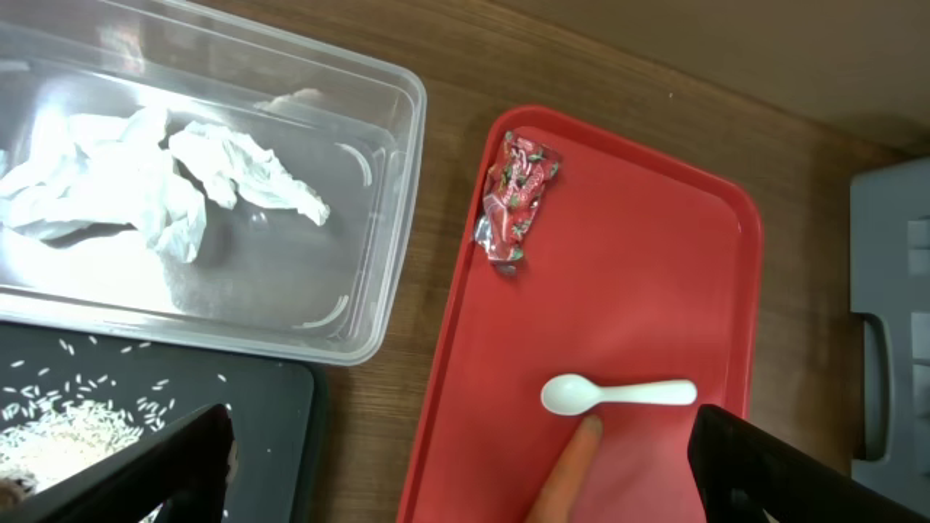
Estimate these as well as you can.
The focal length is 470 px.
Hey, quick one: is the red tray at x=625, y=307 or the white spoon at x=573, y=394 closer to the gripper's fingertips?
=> white spoon
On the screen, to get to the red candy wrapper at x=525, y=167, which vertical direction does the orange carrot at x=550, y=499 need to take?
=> up
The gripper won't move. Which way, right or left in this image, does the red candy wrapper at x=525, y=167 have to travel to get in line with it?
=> left
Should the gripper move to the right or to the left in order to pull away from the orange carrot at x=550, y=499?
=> left
